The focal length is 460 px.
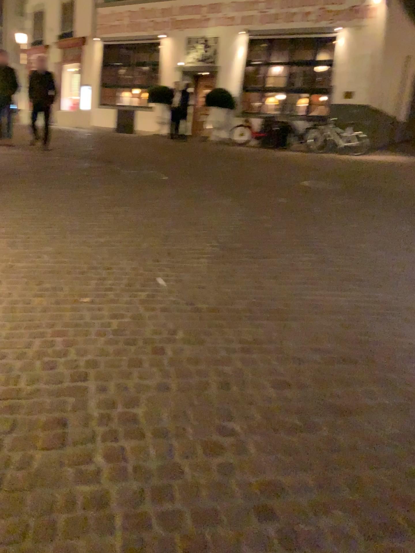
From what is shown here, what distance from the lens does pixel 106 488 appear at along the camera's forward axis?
1.63 meters

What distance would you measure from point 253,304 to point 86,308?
114cm

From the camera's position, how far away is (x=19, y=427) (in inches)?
74.4

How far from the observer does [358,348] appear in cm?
281

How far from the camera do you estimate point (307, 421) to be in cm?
209

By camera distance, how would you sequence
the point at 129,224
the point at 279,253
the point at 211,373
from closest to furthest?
the point at 211,373
the point at 279,253
the point at 129,224

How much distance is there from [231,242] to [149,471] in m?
3.09

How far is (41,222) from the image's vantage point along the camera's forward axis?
4621 mm

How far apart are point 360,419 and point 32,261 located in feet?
8.92

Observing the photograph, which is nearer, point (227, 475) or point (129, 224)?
point (227, 475)

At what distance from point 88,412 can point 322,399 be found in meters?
1.11

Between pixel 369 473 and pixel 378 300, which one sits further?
pixel 378 300

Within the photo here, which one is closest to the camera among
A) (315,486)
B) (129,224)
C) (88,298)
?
(315,486)

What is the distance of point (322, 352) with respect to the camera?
8.91ft

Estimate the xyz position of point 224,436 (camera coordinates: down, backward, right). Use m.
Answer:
(0.70, -1.94, 0.08)

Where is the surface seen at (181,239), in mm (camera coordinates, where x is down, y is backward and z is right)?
(-300, -4492, -246)

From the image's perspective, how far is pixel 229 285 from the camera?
3.55 m

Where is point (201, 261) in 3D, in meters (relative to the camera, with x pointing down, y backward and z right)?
(-0.08, -3.99, -0.05)

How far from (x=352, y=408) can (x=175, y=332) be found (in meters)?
1.10

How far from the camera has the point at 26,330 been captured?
266cm

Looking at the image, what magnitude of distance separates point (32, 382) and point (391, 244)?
13.3 feet

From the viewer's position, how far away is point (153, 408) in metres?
2.08

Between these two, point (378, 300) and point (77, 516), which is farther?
point (378, 300)
